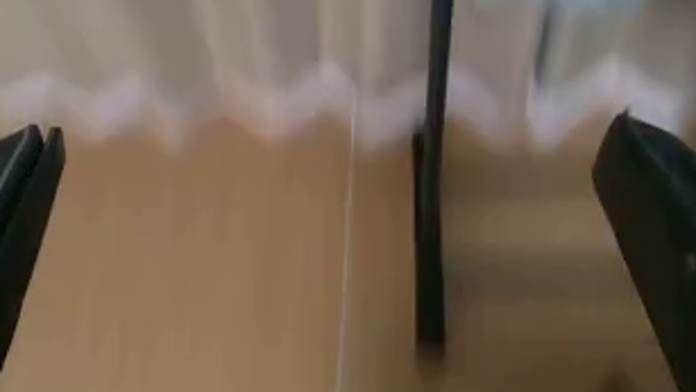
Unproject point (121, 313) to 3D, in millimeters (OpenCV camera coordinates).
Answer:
(-353, 183, 1129)

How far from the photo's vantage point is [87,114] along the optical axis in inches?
51.31

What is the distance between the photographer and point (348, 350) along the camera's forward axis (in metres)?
1.077

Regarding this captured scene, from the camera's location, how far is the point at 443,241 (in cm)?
114.0

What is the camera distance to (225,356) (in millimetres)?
1085

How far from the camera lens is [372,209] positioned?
117.2cm

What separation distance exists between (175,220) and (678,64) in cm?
81.6

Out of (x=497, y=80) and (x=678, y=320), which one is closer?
(x=678, y=320)

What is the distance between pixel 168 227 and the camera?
3.892 ft

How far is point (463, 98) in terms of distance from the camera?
125.0 cm

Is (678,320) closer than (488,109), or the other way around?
(678,320)

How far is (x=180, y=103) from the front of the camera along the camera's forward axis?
4.238 feet

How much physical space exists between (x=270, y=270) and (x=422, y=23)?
0.437 m

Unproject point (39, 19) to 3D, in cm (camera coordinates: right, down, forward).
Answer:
(-48.4, -27.8, 111.8)

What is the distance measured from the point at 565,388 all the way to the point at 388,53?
1.755ft

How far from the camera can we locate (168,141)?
4.125 ft

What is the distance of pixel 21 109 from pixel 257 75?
1.595 feet

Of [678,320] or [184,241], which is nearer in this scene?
[678,320]

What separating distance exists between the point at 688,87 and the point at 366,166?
516mm

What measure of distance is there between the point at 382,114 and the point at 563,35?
0.309m

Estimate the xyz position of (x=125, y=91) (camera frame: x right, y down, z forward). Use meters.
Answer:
(-0.392, -0.184, 1.276)
